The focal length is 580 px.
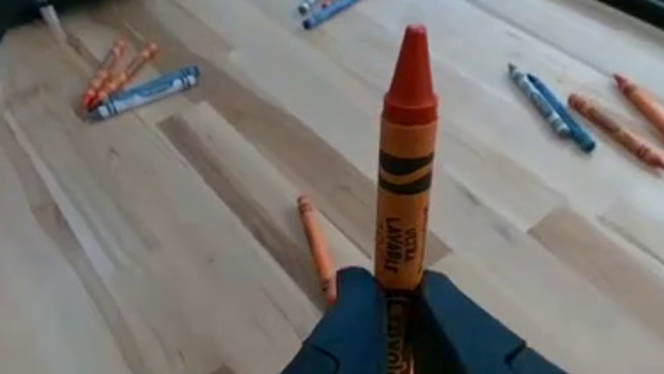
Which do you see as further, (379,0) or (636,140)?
(379,0)

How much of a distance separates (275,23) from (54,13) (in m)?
0.209

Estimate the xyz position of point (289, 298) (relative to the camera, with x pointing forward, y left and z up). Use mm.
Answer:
(330, 24, -64)

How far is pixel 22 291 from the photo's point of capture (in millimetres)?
342

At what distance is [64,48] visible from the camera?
52.4 cm

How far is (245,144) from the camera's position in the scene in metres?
0.422

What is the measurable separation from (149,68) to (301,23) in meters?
0.142

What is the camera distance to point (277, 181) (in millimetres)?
395

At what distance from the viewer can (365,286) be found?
0.095 meters

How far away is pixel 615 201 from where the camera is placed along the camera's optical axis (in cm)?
36.7

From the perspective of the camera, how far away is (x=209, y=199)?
0.387 meters

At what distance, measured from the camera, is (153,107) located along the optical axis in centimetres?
45.9

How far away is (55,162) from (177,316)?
0.172m

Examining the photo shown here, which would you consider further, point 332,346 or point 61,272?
point 61,272

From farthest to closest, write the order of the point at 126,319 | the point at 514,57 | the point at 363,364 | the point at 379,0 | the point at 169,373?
the point at 379,0, the point at 514,57, the point at 126,319, the point at 169,373, the point at 363,364

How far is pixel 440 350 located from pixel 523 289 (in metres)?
0.269

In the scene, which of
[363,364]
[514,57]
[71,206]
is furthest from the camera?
[514,57]

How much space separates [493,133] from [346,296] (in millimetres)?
353

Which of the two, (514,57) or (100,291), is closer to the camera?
(100,291)

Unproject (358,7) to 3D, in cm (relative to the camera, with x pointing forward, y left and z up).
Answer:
(54.9, -2.6, 17.0)

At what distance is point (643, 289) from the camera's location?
1.049ft

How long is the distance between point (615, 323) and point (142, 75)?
401mm

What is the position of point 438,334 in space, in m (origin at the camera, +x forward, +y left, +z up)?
(0.078, -0.015, -0.020)
